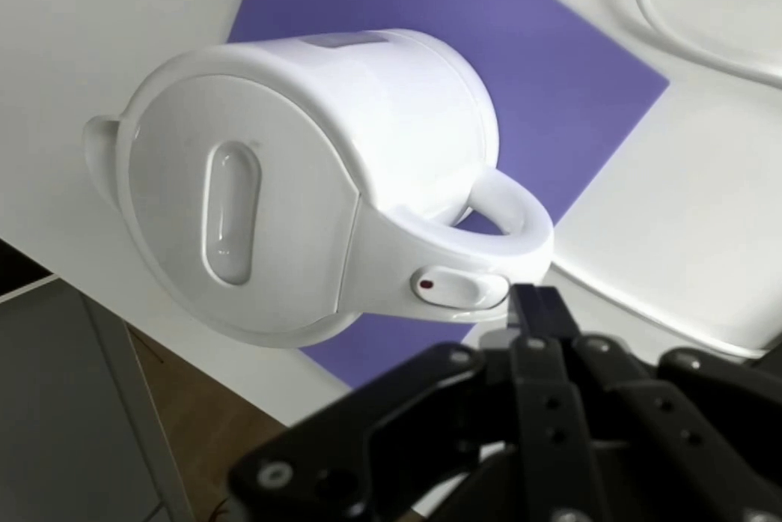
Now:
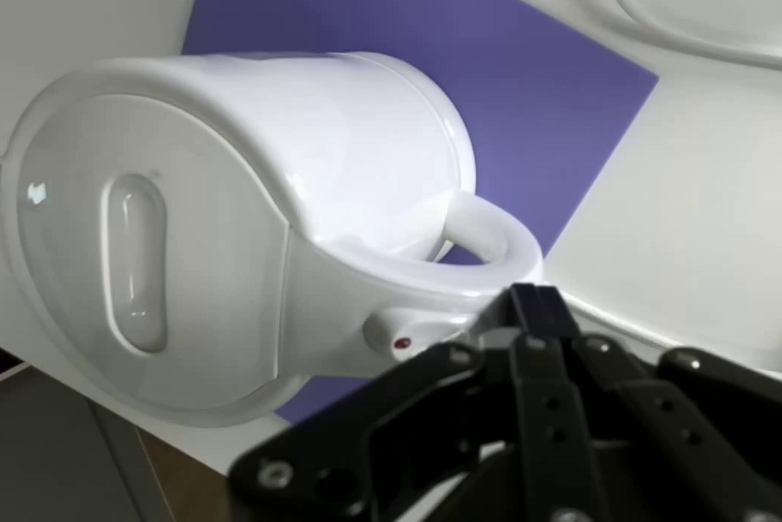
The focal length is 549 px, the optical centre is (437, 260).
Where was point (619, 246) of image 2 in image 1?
[618, 226]
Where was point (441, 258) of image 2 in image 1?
[462, 221]
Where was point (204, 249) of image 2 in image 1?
[289, 207]
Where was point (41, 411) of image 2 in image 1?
[51, 330]
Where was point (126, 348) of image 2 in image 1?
[215, 279]
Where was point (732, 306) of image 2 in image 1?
[709, 287]
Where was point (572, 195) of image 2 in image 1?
[581, 178]
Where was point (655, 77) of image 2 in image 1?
[666, 81]
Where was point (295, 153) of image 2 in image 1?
[367, 136]
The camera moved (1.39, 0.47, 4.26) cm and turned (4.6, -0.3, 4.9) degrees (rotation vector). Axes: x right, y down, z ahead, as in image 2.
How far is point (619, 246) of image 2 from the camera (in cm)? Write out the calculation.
Match in image 1: (618, 226)
Lens distortion: small
With the camera's turn undone = (618, 226) rotated by (-4.6, 0.3, -4.9) degrees = (619, 255)
Disparity in y = 255 - 246 = 9 px, too small to triangulate
Estimated depth ≈ 30.6 cm
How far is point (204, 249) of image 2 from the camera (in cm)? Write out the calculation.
Match in image 1: (289, 207)
Lens distortion: small
With the camera's turn undone = (289, 207) rotated by (-4.6, 0.3, -4.9) degrees = (291, 264)
Disparity in x = 291 - 204 = 87 px
Pixels from centre = 291 - 437 = -146 px
Depth = (focal length × move right - pixels from centre × move ahead) / disparity = (549 × 1.39 - (-146) × 4.26) / 87 = (763.11 - (-621.96)) / 87 = 1385.07 / 87 = 15.9 cm
